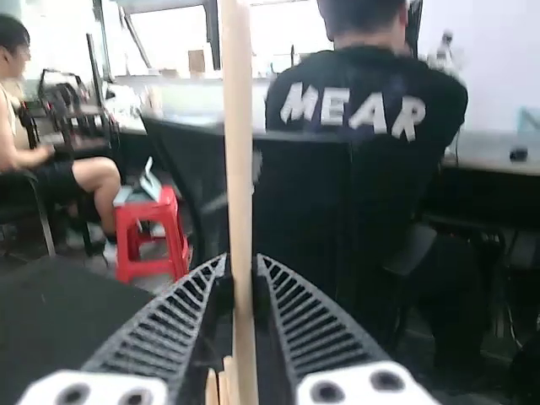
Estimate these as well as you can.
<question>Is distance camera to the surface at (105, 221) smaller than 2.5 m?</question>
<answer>yes</answer>
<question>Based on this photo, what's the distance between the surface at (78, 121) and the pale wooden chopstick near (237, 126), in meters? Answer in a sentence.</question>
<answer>Measured in 3D, the distance from the surface at (78, 121) to the pale wooden chopstick near (237, 126) is 2.05 m.</answer>
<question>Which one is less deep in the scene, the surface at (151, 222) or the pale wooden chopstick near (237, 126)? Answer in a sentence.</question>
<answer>In the comparison between the surface at (151, 222) and the pale wooden chopstick near (237, 126), the closer to the camera is the pale wooden chopstick near (237, 126).</answer>
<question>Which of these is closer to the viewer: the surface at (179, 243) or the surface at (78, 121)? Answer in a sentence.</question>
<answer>Of the surface at (179, 243) and the surface at (78, 121), the lower depth value goes to the surface at (179, 243).</answer>
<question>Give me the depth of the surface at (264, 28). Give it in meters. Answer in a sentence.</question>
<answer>The distance between the lens and the surface at (264, 28) is 1.99 m.</answer>
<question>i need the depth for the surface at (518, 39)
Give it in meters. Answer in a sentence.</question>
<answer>The camera's distance to the surface at (518, 39) comes out to 1.48 m.</answer>
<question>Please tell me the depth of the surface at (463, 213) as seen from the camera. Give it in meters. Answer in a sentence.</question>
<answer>Relative to the camera, the surface at (463, 213) sits at a depth of 1.31 m.</answer>
